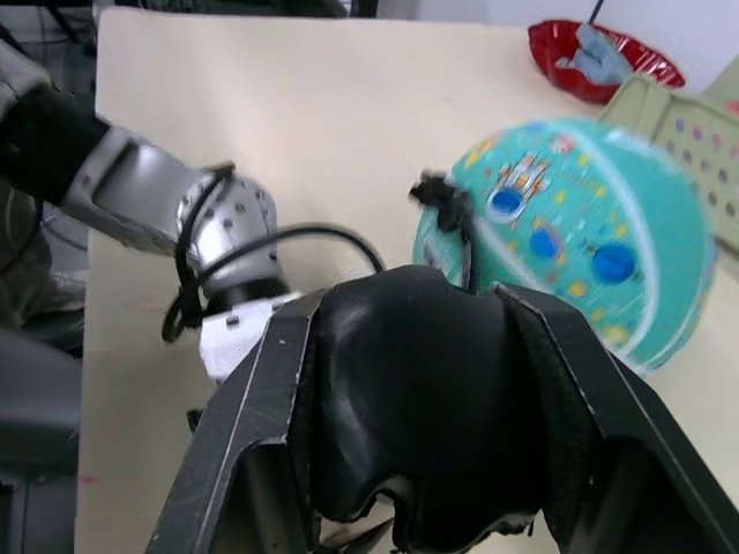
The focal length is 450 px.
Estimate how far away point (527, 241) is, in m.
0.22
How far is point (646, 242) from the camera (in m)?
0.21
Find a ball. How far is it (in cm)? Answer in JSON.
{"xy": [589, 218], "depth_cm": 21.5}
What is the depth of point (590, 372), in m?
0.06
